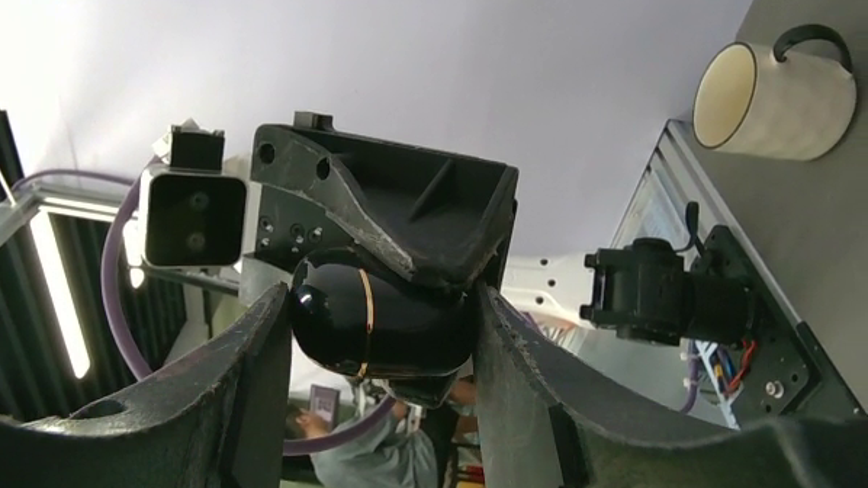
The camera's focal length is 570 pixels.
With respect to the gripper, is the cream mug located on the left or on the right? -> Relative to the gripper, the cream mug is on the right.
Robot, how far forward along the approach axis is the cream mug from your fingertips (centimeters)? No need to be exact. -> For the fingertips to be even with the cream mug, the arm must advance 26 cm.
